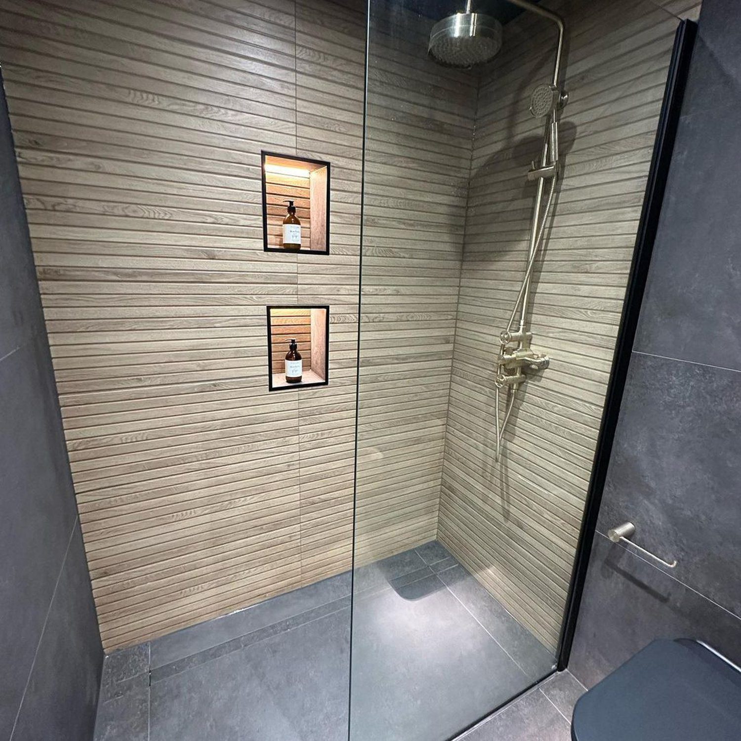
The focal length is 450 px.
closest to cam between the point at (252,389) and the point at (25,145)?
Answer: the point at (25,145)
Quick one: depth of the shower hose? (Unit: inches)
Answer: roughly 52.8 in
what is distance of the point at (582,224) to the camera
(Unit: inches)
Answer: roughly 46.2 in
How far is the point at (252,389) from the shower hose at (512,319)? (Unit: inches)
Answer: roughly 32.2 in
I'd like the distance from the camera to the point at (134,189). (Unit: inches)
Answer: roughly 45.4 in
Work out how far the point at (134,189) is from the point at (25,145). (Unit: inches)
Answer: roughly 9.2 in
